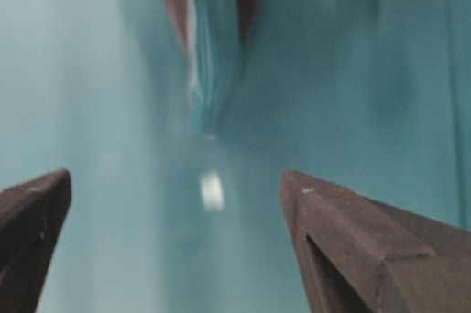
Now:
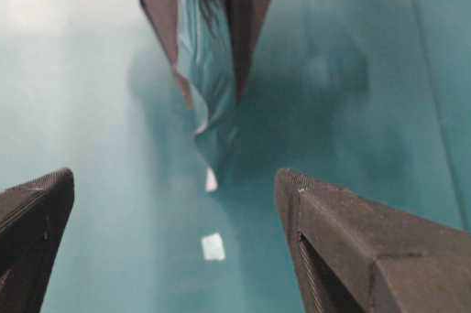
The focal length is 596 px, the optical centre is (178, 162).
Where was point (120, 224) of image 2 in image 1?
[120, 172]
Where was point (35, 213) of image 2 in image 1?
on the gripper
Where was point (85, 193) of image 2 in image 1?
[83, 139]
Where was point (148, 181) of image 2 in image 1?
[147, 127]
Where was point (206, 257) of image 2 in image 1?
[206, 204]
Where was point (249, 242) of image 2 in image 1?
[248, 190]
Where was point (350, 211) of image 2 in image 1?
on the gripper
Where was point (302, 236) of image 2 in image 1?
on the gripper
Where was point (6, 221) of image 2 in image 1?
on the gripper
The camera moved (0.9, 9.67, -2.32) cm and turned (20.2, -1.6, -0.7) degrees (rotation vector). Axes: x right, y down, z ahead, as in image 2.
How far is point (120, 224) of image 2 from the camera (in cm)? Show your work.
Match in image 1: (120, 172)
Lens distortion: small
Without the rotation = (120, 172) rotated by (-20.2, 1.6, 0.7) degrees = (132, 392)
Disparity in y = 392 - 224 = 168 px
Pixels from centre = 392 - 162 = 230 px
Depth = (focal length * move down - pixels from centre * move ahead) / disparity = (596 * 9.67 - 230 * (-2.32)) / 168 = (5763.32 - (-533.6)) / 168 = 6296.92 / 168 = 37.5 cm
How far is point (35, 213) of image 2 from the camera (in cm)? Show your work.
Match in image 1: it moves with the camera, so can't triangulate
Depth by eye ≈ 12.6 cm
